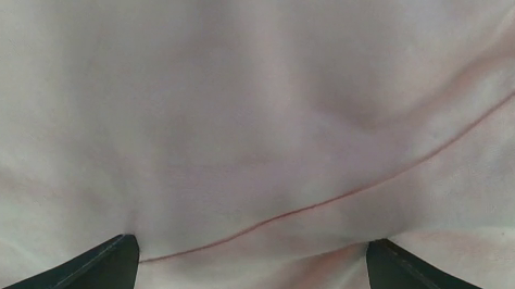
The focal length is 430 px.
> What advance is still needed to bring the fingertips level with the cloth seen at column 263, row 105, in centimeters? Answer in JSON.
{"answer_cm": 2.9}
